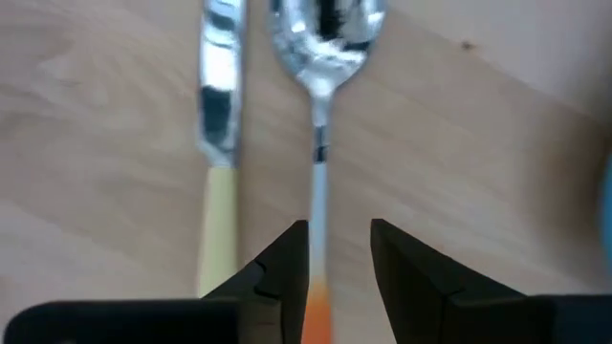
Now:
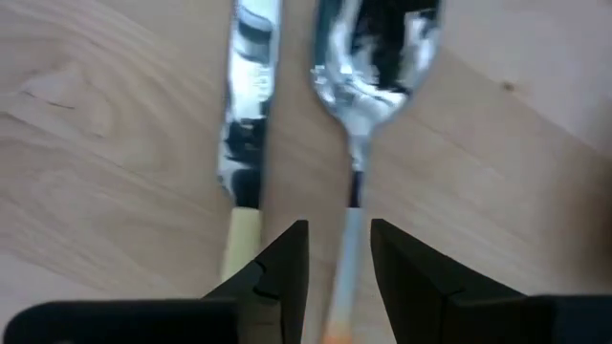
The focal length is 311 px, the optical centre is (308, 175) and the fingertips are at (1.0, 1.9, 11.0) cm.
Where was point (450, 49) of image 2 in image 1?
[402, 10]
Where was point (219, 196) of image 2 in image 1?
[198, 154]
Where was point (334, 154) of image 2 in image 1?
[299, 114]
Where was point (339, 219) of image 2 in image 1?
[306, 175]
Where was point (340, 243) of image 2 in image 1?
[310, 198]
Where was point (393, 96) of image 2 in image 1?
[346, 56]
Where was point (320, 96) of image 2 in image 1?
[283, 63]
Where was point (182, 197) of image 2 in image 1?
[166, 157]
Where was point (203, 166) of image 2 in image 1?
[184, 130]
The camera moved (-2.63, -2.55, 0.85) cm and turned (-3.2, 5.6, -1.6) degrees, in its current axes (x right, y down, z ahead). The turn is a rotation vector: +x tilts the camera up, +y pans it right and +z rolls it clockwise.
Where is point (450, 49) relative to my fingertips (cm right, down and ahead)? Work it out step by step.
Same point in image 1: (402, 10)
Lens distortion: small
Without the rotation = (402, 10) rotated by (3.2, -5.6, 1.6) degrees = (377, -6)
Disparity in x = 377 - 450 = -73 px
Pixels from centre = 377 - 308 = 69 px
Depth = (focal length × move right - pixels from centre × move ahead) / disparity = (311 × (-2.63) - 69 × 0.85) / (-73) = (-817.93 - 58.65) / (-73) = -876.58 / (-73) = 12.0 cm
Right of the camera = (x - centre x) × depth / focal length = (450 - 308) × 12.0 / 311 = 5.5 cm
Down from the camera = (y - centre y) × depth / focal length = (49 - 175) × 12.0 / 311 = -4.9 cm
Offset = (right, down, depth) - fingertips = (5.5, -4.9, 12.0) - (1.0, 1.9, 11.0) = (4.5, -6.8, 1.0) cm
Between the fingers? no
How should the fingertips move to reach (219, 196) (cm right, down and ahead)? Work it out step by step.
Same point in image 1: (198, 154)
Lens distortion: small
Without the rotation = (198, 154) rotated by (3.2, -5.6, 1.6) degrees = (163, 132)
Disparity in y = 132 - 196 = -64 px
Pixels from centre = 132 - 175 = -43 px
Depth = (focal length × move down - pixels from centre × move ahead) / disparity = (311 × (-2.55) - (-43) × 0.85) / (-64) = (-793.05 - (-36.55)) / (-64) = -756.5 / (-64) = 11.8 cm
Right of the camera = (x - centre x) × depth / focal length = (219 - 308) × 11.8 / 311 = -3.4 cm
Down from the camera = (y - centre y) × depth / focal length = (196 - 175) × 11.8 / 311 = 0.8 cm
Offset = (right, down, depth) - fingertips = (-3.4, 0.8, 11.8) - (1.0, 1.9, 11.0) = (-4.4, -1.1, 0.8) cm
Between the fingers? maybe
